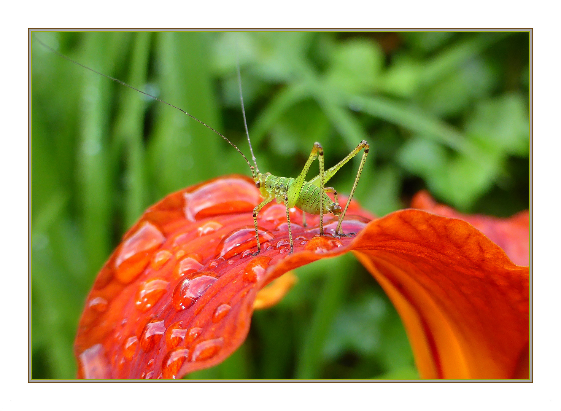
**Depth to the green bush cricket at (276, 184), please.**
6.0 centimeters

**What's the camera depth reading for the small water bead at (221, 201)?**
5.7 centimeters

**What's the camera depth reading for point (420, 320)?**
5.3 centimeters

